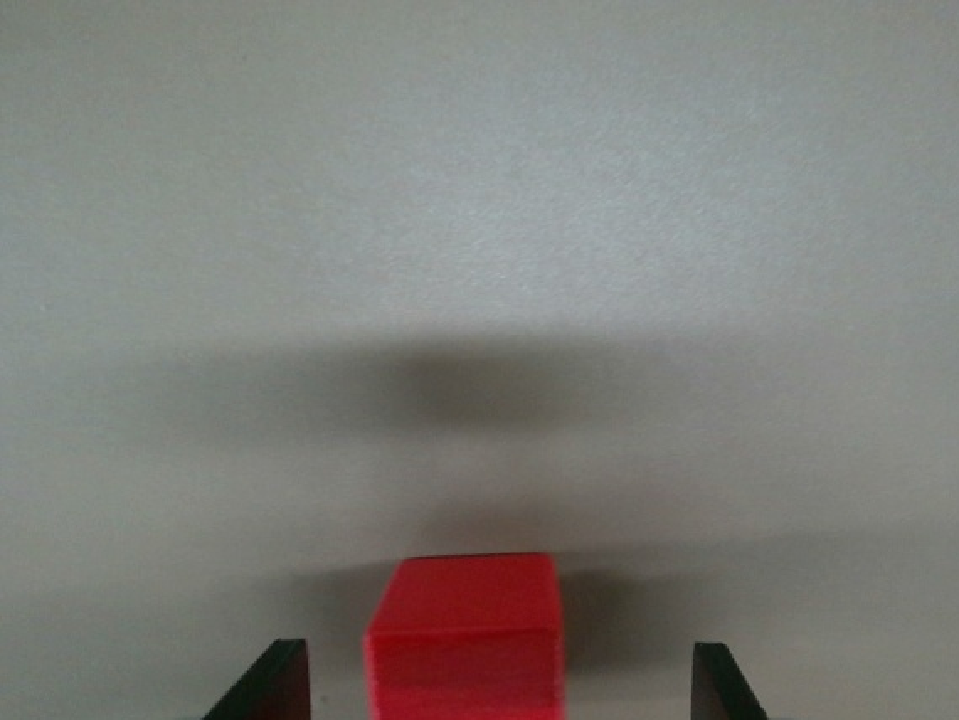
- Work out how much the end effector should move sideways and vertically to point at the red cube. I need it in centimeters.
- 0.9 cm left, 0.6 cm up
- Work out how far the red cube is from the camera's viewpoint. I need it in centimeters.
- 16.3 cm
